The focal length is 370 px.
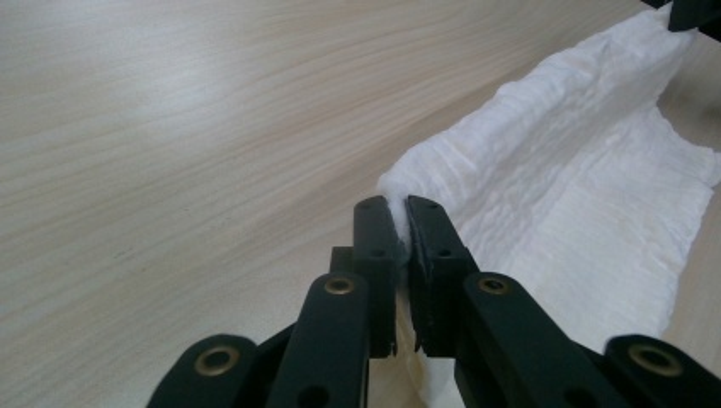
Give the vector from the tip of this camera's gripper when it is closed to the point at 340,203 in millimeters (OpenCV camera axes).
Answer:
(-19, -8, 63)

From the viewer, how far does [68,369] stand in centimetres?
11.7

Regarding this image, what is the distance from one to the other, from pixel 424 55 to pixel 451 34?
4.8 cm

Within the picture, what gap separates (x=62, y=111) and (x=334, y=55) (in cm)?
15.6

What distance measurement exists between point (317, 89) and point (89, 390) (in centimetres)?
17.9

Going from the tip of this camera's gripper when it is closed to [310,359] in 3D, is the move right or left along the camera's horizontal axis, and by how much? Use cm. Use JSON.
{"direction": "left", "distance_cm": 1.7}

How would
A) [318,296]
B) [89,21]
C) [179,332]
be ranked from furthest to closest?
[89,21] → [179,332] → [318,296]

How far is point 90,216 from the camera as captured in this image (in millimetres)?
148

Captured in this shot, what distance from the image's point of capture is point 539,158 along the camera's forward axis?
19.4cm

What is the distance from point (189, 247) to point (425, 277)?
10.9cm

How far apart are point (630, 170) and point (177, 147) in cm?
26.4

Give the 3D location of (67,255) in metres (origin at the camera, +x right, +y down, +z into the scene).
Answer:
(-0.110, 0.019, 0.137)

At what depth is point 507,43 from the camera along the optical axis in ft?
1.034

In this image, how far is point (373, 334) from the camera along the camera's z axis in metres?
0.077

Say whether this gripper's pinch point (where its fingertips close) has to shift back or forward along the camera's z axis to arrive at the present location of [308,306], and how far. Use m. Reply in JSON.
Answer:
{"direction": "back", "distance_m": 0.048}

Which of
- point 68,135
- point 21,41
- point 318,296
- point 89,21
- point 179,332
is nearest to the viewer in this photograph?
point 318,296

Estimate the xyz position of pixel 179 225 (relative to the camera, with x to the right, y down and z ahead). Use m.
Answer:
(-0.076, 0.009, 0.153)

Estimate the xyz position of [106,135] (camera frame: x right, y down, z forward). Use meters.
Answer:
(-0.120, -0.033, 0.172)

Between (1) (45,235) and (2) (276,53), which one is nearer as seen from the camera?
(1) (45,235)

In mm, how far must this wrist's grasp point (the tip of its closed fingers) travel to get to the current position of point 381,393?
62

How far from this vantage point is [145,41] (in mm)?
218

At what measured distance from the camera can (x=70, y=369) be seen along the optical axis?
0.383 ft

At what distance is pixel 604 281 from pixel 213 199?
18.8cm

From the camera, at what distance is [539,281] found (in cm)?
17.1

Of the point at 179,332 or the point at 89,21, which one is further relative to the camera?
the point at 89,21

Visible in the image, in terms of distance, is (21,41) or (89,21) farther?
(89,21)

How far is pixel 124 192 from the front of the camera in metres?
0.157
